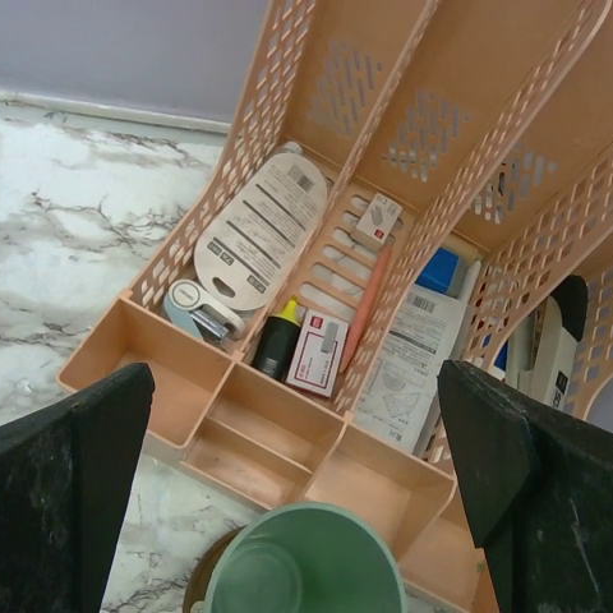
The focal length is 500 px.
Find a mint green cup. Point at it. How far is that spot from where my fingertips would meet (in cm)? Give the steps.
Where the fingertips would meet: pixel (294, 370), depth ≈ 14.9 cm
Mint green cup: pixel (308, 558), depth ≈ 30.3 cm
Forward = object depth − fingertip depth = 30.3 − 14.9 = 15.4 cm
Right of the fingertips ≈ 0.1 cm
Down from the fingertips ≈ 13.3 cm
Distance = √(forward² + right² + down²) = √(15.4² + 0.1² + 13.3²) = 20.3 cm
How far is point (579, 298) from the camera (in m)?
0.439
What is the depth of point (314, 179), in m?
0.475
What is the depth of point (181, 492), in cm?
35.3
